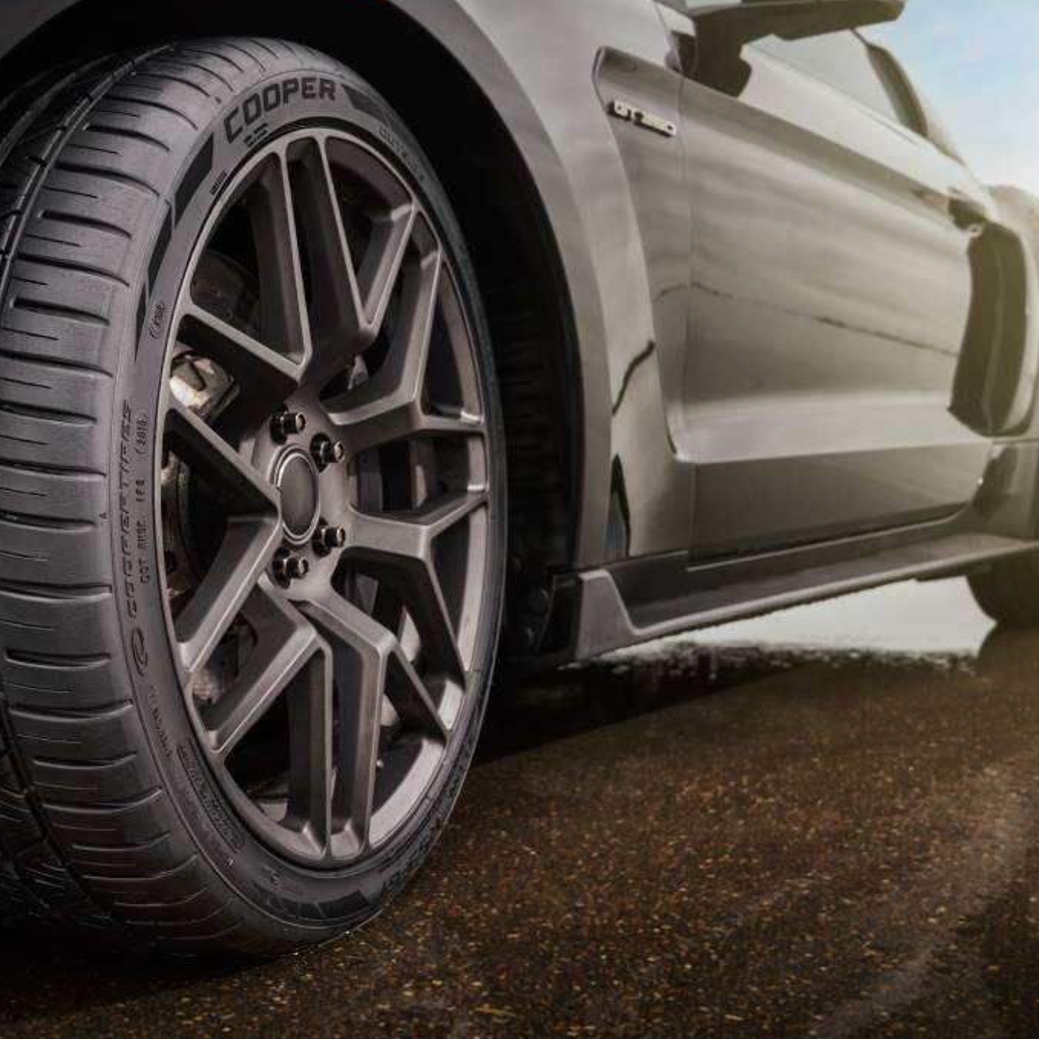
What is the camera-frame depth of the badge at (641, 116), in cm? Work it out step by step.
Edges: (606, 104), (676, 132)
True size across the view: about 8.0 cm
Apparent size = sqrt((676 - 606)^2 + (132 - 104)^2) = 75 px
Focal length: about 1480 px
Distance = focal length * true size / apparent size = 1480 * 8.0 / 75 = 157.9 cm
